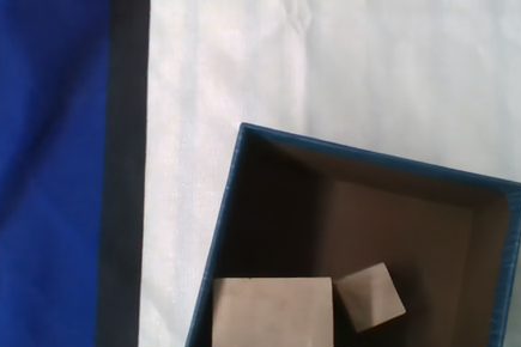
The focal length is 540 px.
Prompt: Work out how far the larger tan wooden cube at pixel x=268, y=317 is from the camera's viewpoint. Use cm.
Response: approximately 26.5cm

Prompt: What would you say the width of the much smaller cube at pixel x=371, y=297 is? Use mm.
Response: approximately 30mm

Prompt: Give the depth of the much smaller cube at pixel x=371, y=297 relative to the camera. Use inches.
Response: approximately 11.7in

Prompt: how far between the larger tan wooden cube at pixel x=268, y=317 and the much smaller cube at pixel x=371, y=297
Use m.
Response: approximately 0.065m

